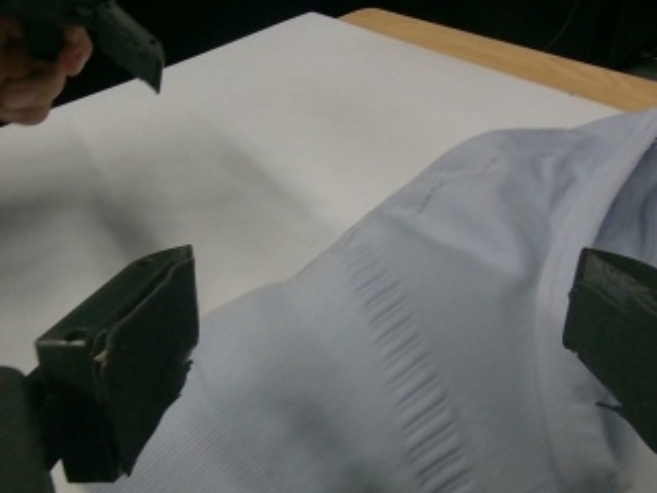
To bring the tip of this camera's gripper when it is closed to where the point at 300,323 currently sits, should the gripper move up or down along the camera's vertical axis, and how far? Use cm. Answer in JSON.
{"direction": "down", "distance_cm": 2.0}

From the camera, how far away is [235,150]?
0.381m

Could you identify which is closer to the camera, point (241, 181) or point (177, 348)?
point (177, 348)

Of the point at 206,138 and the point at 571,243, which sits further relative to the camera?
the point at 206,138

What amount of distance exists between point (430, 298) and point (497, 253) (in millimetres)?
34

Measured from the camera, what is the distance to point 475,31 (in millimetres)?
1550

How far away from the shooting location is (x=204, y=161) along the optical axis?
1.239 ft

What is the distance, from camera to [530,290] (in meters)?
0.152

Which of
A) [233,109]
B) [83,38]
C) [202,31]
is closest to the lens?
[83,38]

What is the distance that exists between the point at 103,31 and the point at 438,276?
202mm

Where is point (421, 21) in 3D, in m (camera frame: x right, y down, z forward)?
(0.125, -0.300, 0.590)

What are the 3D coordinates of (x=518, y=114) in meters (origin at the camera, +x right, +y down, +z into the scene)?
(0.153, -0.106, 0.355)

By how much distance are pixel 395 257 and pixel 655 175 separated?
0.166 m

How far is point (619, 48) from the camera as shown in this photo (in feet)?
4.779

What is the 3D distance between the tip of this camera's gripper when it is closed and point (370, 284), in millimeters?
53

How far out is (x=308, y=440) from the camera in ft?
0.483

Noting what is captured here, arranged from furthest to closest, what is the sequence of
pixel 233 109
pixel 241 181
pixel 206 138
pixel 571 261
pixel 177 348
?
pixel 233 109 → pixel 206 138 → pixel 241 181 → pixel 571 261 → pixel 177 348

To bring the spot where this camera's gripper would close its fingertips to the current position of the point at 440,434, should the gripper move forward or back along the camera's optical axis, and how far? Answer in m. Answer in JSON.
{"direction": "forward", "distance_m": 0.020}

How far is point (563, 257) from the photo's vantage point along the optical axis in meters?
0.162

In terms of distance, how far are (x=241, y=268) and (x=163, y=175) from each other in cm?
14.5

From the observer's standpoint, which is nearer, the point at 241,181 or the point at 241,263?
the point at 241,263

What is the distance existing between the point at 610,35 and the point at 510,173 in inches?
62.78

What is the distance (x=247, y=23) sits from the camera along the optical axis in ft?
3.208

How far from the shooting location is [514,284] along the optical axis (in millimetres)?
154

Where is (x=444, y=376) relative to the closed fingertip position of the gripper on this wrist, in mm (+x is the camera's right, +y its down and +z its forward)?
(26, 32, 27)

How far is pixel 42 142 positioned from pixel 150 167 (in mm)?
158

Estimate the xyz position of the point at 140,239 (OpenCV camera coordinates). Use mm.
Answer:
(-132, -5, 315)
